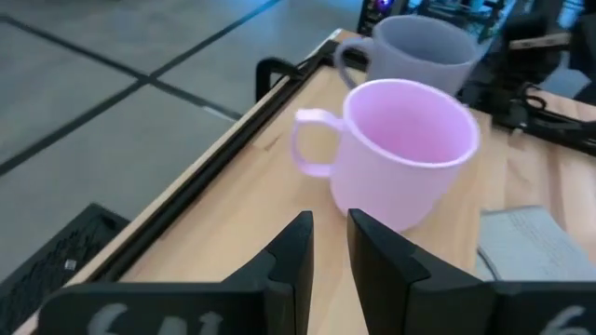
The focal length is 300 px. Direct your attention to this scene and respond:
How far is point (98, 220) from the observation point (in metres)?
0.661

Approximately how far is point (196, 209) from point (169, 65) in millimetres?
2049

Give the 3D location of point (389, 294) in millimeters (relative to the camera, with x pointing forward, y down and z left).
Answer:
(67, 28, -20)

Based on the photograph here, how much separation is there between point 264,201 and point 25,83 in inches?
90.04

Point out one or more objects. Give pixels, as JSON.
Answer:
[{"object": "pink mug", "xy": [400, 153]}, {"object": "blue-grey mug", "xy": [420, 51]}]

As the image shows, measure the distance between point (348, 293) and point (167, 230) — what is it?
272mm

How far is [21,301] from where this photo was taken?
20.64 inches

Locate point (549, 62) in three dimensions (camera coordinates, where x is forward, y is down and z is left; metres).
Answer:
(0.348, -0.126, -0.291)

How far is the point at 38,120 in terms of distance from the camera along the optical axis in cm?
166.3

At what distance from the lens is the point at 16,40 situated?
7.182 ft

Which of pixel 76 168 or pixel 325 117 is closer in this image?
pixel 325 117

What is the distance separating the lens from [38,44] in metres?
2.183

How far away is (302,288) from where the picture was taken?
0.217 ft

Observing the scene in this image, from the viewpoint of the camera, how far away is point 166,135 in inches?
65.34

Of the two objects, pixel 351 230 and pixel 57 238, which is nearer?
pixel 351 230

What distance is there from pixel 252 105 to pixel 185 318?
76.33 inches

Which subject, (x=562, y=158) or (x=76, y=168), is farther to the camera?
(x=76, y=168)

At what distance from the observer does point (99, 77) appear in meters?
1.966
